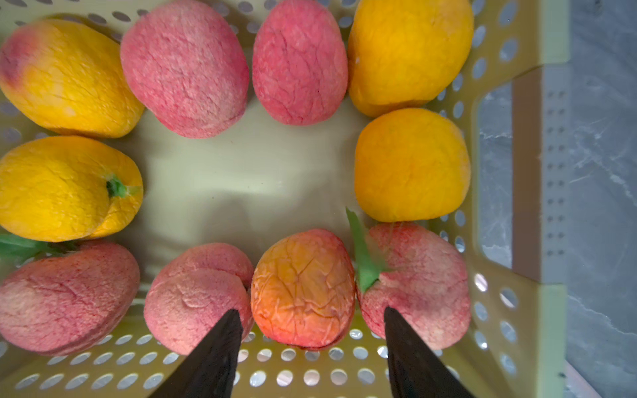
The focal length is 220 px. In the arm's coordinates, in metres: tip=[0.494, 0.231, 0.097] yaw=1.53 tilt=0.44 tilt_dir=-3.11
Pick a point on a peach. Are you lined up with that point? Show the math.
Peach: at (304, 291)
Spot straight below the gripper: (314, 298)
Error right in the image ~ -0.005 m
Error up in the image ~ 0.003 m
Image right, in the arm's axes = (cos(yaw), sin(yaw)) = (cos(1.53), sin(1.53)) = (0.041, 0.999)
Image up, in the arm's axes = (-sin(yaw), cos(yaw)) = (-0.999, 0.041)
Move = error right * image right + error up * image up = -0.005 * (0.041, 0.999) + 0.003 * (-0.999, 0.041) = (-0.003, -0.005) m
Target = tip + move = (0.494, 0.231) + (-0.003, -0.005) = (0.491, 0.226) m
Distance to move = sqrt((-0.003)**2 + (-0.005)**2) = 0.006 m
Lined up (within 0.02 m)? 0.006 < 0.02, so yes
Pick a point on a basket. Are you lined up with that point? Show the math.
Basket: at (257, 184)
Spot straight below the gripper: (314, 298)
Error right in the image ~ -0.044 m
Error up in the image ~ 0.055 m
Image right, in the arm's axes = (cos(yaw), sin(yaw)) = (cos(1.53), sin(1.53)) = (0.041, 0.999)
Image up, in the arm's axes = (-sin(yaw), cos(yaw)) = (-0.999, 0.041)
Move = error right * image right + error up * image up = -0.044 * (0.041, 0.999) + 0.055 * (-0.999, 0.041) = (-0.057, -0.042) m
Target = tip + move = (0.494, 0.231) + (-0.057, -0.042) = (0.437, 0.189) m
Distance to move = sqrt((-0.057)**2 + (-0.042)**2) = 0.071 m
Lined up (within 0.02 m)? 0.071 >= 0.02, so no
